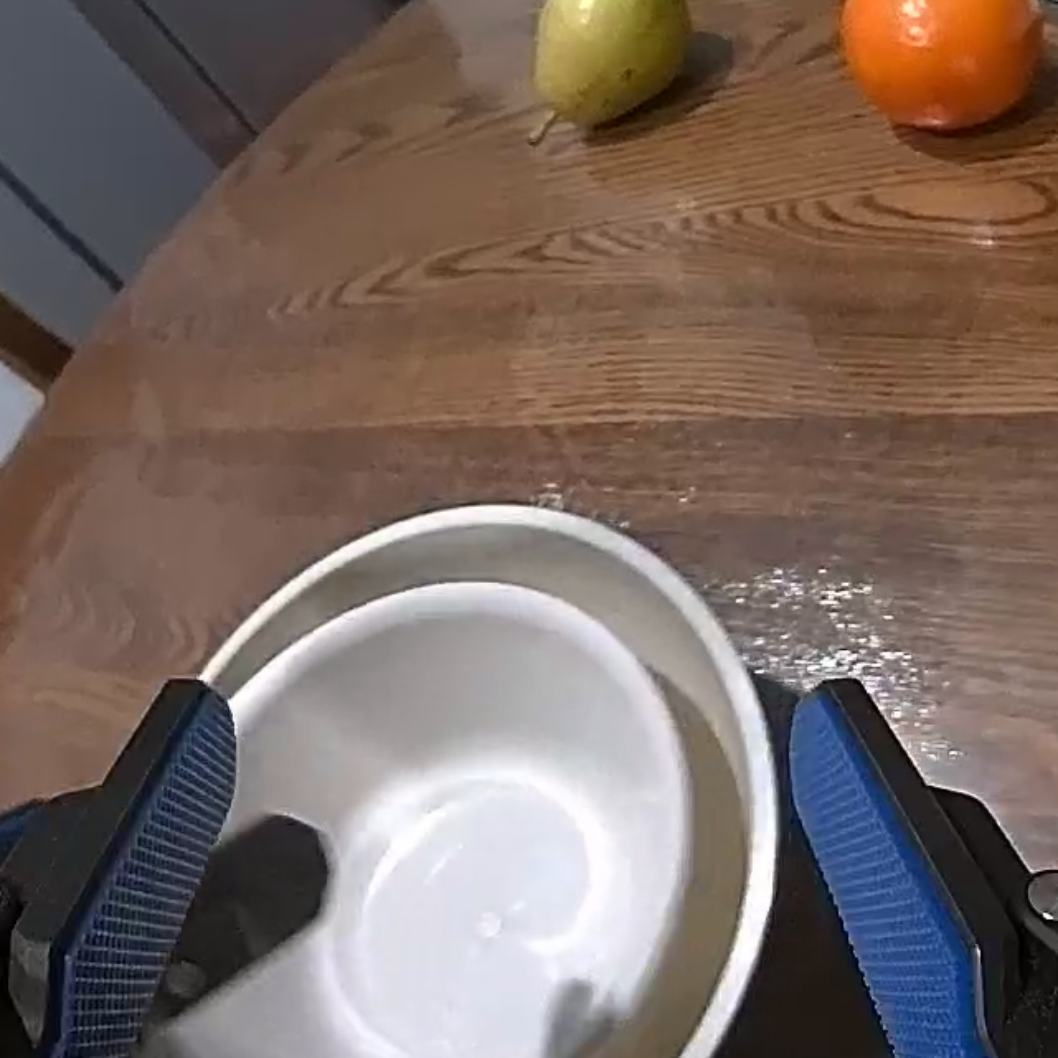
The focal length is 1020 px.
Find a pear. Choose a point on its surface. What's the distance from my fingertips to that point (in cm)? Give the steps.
Where the fingertips would meet: pixel (525, 710), depth: about 12.9 cm
Pear: pixel (611, 33), depth: about 33.1 cm
Forward = object depth - fingertip depth = 33.1 - 12.9 = 20.2 cm
Right of the fingertips: about 3.1 cm
Down from the fingertips: about -17.2 cm
Straight-line distance = sqrt(forward^2 + right^2 + down^2) = sqrt(20.2^2 + 3.1^2 + (-17.2)^2) = 26.7 cm
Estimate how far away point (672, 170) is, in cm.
33.4
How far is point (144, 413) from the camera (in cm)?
42.5
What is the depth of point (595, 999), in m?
0.147
